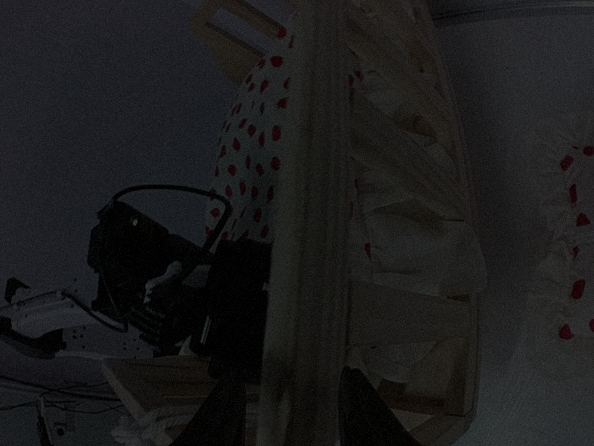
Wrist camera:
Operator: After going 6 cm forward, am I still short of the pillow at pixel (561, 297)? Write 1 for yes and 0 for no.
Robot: 1
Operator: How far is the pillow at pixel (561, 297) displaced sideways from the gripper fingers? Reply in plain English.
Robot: Close to 24.0 cm to the right.
